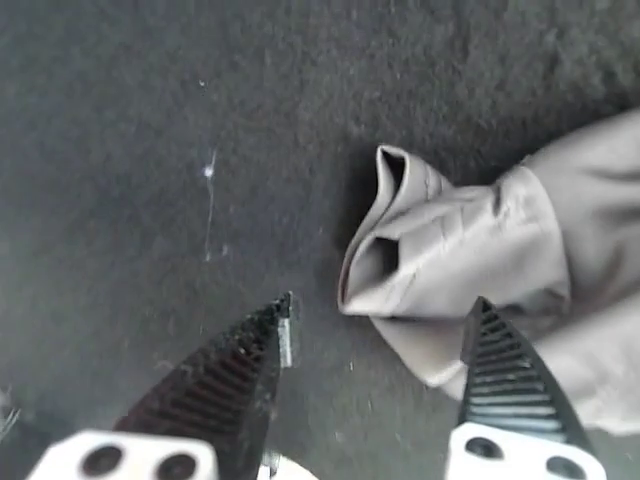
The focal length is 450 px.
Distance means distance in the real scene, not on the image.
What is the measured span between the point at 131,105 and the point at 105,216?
0.166 feet

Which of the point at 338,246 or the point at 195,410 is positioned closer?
the point at 195,410

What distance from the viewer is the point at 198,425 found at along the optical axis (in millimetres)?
84

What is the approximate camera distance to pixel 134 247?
202mm

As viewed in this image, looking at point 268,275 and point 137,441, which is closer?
point 137,441

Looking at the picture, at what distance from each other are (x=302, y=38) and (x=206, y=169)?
0.207 ft

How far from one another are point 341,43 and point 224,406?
12.9cm

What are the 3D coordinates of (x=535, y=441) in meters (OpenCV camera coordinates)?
(0.038, 0.036, 0.079)

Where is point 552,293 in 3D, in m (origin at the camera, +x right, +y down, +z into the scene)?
(0.098, 0.024, 0.188)

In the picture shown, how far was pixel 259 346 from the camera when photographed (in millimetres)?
110

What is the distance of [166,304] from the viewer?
0.216 m

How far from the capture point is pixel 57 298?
21.7 cm

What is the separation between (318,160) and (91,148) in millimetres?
91

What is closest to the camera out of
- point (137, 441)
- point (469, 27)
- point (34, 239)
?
point (137, 441)

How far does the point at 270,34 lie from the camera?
162 millimetres

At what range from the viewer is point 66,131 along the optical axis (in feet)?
0.591

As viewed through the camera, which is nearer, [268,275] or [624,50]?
[624,50]

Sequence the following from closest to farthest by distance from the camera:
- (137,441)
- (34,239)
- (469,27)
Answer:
1. (137,441)
2. (469,27)
3. (34,239)

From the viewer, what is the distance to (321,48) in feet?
0.538

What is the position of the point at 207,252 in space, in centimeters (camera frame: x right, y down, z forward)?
(-4.8, 0.8, 20.2)

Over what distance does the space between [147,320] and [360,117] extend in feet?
0.457

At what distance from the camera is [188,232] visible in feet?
0.650

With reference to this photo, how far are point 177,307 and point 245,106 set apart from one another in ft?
0.334
